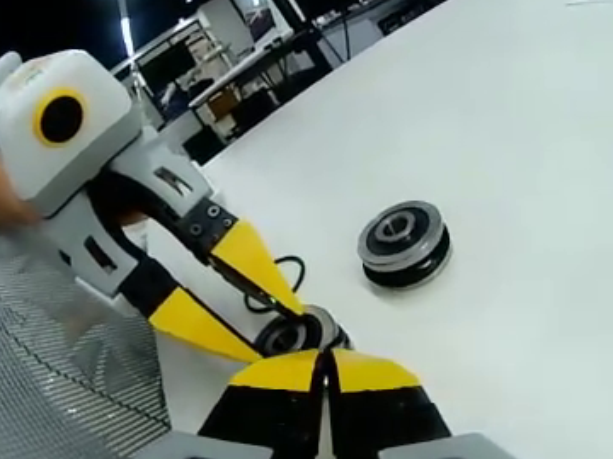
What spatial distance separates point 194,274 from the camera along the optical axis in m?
0.29

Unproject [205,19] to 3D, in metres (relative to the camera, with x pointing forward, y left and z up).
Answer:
(4.103, 1.396, 2.781)

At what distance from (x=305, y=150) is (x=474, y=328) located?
0.977 feet

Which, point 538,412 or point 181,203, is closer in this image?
point 538,412

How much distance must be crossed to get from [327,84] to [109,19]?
4.27 meters

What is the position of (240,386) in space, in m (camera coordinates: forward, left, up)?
(0.087, 0.017, -0.042)

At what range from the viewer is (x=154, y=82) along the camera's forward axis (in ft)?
9.99

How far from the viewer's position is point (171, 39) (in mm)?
4168

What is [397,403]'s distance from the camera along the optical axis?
79 mm

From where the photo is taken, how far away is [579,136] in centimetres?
15.0

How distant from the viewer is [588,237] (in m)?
0.11

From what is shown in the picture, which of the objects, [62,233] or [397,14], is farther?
[397,14]

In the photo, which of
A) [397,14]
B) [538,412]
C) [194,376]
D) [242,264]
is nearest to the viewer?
[538,412]

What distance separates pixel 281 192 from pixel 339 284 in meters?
0.16

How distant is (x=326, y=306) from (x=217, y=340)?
59 millimetres

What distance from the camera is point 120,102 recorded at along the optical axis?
4.47 inches

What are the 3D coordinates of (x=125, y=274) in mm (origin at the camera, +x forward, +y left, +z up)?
(141, 78, -21)

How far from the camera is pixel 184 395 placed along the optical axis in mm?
175

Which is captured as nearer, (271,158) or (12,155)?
(12,155)

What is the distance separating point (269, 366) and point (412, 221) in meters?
0.09

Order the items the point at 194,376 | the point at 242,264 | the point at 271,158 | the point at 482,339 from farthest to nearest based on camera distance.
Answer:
1. the point at 271,158
2. the point at 194,376
3. the point at 242,264
4. the point at 482,339

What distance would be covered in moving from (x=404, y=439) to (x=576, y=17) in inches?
17.18

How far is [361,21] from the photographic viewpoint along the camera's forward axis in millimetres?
1857
